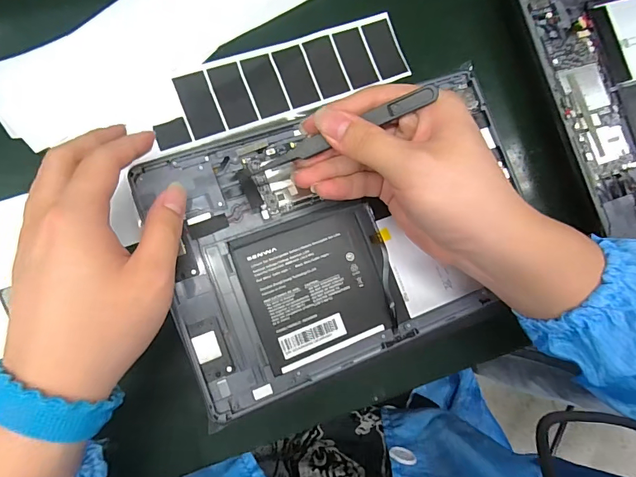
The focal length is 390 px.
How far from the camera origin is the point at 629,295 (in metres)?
0.204

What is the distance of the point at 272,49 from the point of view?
1.038 feet

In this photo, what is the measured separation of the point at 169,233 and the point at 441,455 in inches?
9.76

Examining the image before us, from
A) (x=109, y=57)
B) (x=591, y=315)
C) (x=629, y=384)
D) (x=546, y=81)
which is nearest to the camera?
(x=591, y=315)

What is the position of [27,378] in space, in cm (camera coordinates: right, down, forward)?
(-12.4, 6.0, 16.8)

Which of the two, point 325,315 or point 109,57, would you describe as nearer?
point 325,315

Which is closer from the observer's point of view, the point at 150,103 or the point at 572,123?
the point at 150,103

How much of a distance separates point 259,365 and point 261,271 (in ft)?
0.193

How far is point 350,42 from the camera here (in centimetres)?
32.9

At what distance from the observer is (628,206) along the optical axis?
1.078ft

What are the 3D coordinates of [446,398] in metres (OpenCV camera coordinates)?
(0.152, 0.190, 0.465)

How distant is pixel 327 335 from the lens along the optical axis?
0.839 feet

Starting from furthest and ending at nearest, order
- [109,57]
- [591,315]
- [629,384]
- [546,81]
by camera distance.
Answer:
1. [546,81]
2. [109,57]
3. [629,384]
4. [591,315]

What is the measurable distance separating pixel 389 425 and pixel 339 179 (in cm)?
24.1

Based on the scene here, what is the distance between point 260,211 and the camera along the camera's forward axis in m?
0.260

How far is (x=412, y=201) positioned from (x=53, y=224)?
168mm

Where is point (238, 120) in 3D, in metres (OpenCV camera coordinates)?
(-0.062, -0.092, 0.307)

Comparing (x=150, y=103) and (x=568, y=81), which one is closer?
(x=150, y=103)

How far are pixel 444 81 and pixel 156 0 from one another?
22.8cm

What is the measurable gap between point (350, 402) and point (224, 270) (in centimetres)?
14.1

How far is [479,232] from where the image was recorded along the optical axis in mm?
197

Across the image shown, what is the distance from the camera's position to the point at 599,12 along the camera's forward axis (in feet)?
1.128

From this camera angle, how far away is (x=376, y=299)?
0.868 ft
